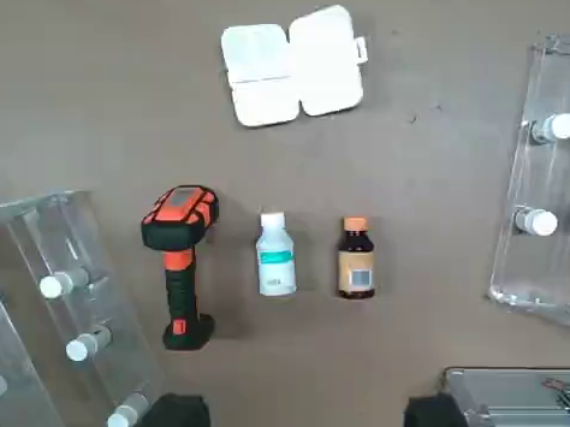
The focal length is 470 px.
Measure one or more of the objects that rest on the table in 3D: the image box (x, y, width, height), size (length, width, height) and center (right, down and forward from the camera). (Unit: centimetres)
black orange handheld scanner: [141, 185, 78, 165], [18.7, 6.6, 9.2], [-11.8, 6.4, 57.0] cm
brown glass bottle: [338, 217, 37, 83], [9.7, 4.0, 4.2], [8.6, 5.2, 56.4] cm

